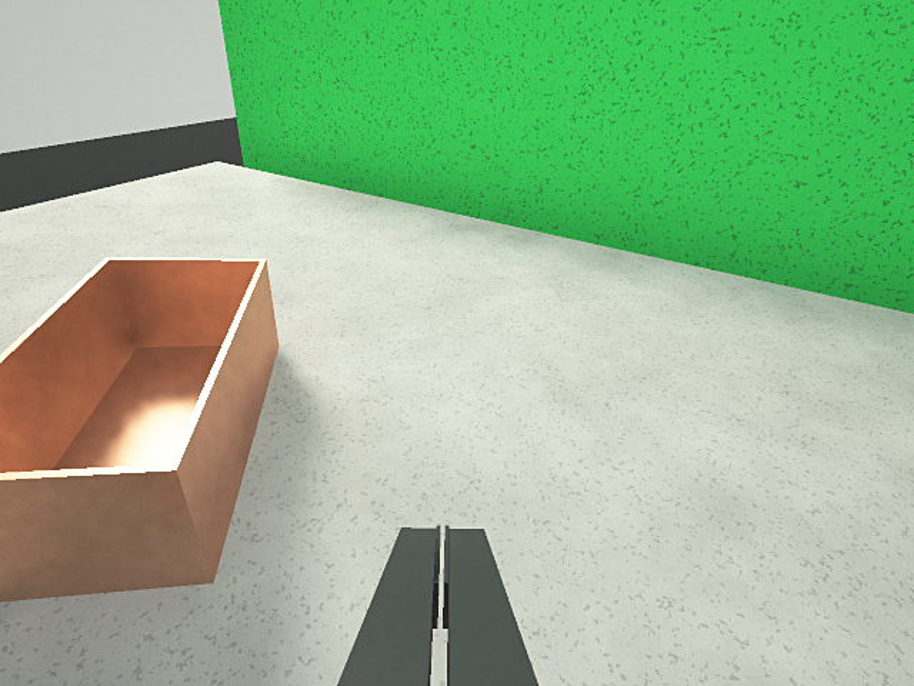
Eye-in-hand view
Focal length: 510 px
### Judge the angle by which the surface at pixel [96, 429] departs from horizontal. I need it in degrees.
0 degrees

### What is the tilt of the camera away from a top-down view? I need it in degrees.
57 degrees

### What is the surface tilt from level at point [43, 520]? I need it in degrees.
90 degrees

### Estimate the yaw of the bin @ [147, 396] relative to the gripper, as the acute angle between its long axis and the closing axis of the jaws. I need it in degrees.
82 degrees

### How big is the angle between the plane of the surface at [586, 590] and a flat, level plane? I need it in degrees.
0 degrees

